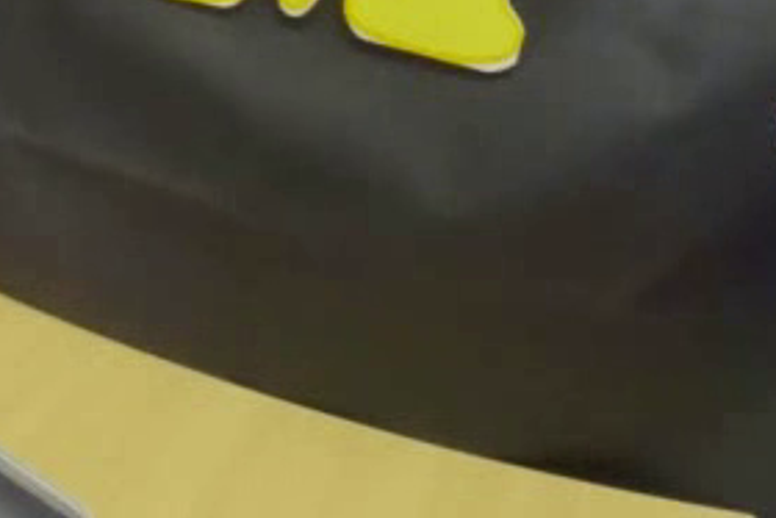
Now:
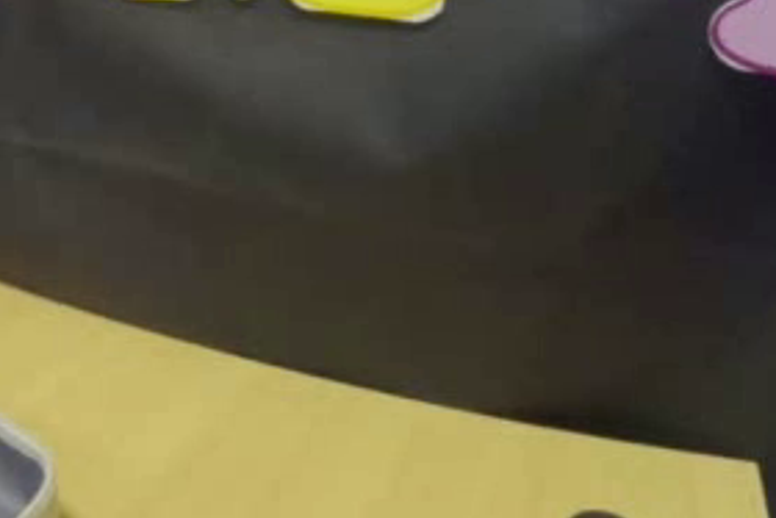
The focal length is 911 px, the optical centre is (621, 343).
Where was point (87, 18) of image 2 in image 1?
[106, 8]
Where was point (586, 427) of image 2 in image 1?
[604, 479]
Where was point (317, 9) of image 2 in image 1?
[378, 41]
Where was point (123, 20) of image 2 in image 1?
[149, 18]
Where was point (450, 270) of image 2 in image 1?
[481, 321]
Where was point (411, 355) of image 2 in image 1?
[427, 402]
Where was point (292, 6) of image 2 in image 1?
[349, 34]
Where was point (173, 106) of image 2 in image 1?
[200, 119]
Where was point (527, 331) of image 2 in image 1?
[550, 386]
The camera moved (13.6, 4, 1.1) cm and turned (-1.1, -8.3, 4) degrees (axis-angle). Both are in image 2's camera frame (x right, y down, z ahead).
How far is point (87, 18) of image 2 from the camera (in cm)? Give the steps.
Same point in image 1: (106, 8)
Lens distortion: too large to triangulate
Depth by eye ≈ 67.5 cm
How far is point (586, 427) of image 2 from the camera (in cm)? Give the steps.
Same point in image 1: (604, 479)
Lens distortion: too large to triangulate
Depth by eye ≈ 82.7 cm
